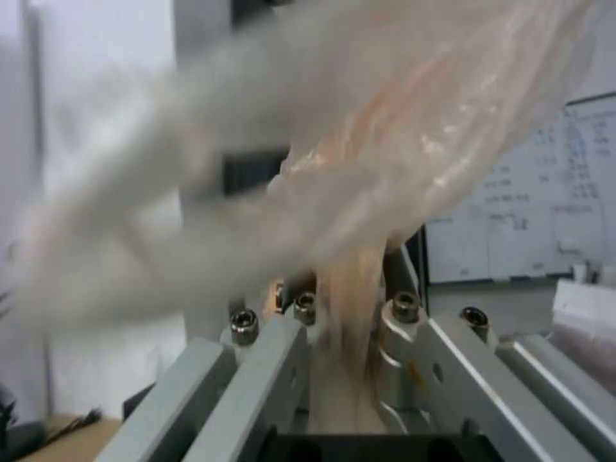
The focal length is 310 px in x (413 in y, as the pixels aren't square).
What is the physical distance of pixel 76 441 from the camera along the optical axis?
0.718 metres

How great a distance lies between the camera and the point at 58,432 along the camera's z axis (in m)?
0.752

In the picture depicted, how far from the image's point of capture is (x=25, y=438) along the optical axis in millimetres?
714

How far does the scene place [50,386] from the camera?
0.919 meters

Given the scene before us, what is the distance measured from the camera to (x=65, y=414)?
817mm
